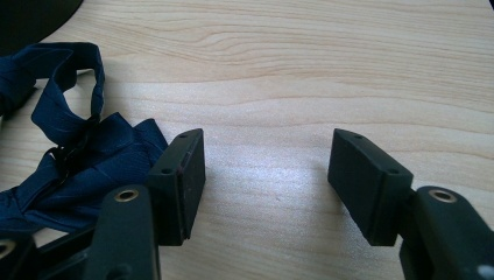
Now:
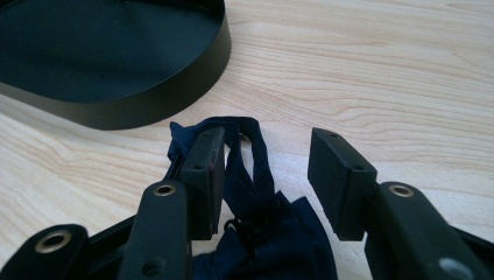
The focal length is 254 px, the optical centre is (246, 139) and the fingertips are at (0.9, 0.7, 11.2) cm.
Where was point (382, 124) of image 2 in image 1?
[244, 45]
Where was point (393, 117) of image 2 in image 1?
[255, 38]
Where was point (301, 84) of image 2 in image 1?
[164, 16]
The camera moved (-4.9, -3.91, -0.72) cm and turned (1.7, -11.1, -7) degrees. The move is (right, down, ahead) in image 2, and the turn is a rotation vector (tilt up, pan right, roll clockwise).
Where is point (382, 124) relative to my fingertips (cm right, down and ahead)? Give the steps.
In image 1: (244, 45)
Lens distortion: small
Corrected for the turn = (244, 45) rotated by (-1.7, 11.1, 7) degrees = (305, 55)
Shift in x = 305 - 382 = -77 px
Pixels from centre = 305 - 246 = 59 px
Depth = (focal length * move right - pixels from centre * move ahead) / shift = (254 * (-4.9) - 59 * (-0.72)) / (-77) = (-1244.6 - (-42.48)) / (-77) = -1202.12 / (-77) = 15.6 cm
Right of the camera = (x - centre x) * depth / focal length = (382 - 246) * 15.6 / 254 = 8.4 cm
Down from the camera = (y - centre y) * depth / focal length = (124 - 139) * 15.6 / 254 = -0.9 cm
Offset = (right, down, depth) - fingertips = (8.4, -0.9, 15.6) - (0.9, 0.7, 11.2) = (7.5, -1.6, 4.4) cm
Between the fingers? no
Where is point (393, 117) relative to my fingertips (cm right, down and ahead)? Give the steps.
In image 1: (255, 38)
Lens distortion: small
Corrected for the turn = (255, 38) rotated by (-1.7, 11.1, 7) degrees = (317, 49)
Shift in x = 317 - 393 = -76 px
Pixels from centre = 317 - 246 = 71 px
Depth = (focal length * move right - pixels from centre * move ahead) / shift = (254 * (-4.9) - 71 * (-0.72)) / (-76) = (-1244.6 - (-51.12)) / (-76) = -1193.48 / (-76) = 15.7 cm
Right of the camera = (x - centre x) * depth / focal length = (393 - 246) * 15.7 / 254 = 9.1 cm
Down from the camera = (y - centre y) * depth / focal length = (117 - 139) * 15.7 / 254 = -1.4 cm
Offset = (right, down, depth) - fingertips = (9.1, -1.4, 15.7) - (0.9, 0.7, 11.2) = (8.2, -2.1, 4.5) cm
Between the fingers? no
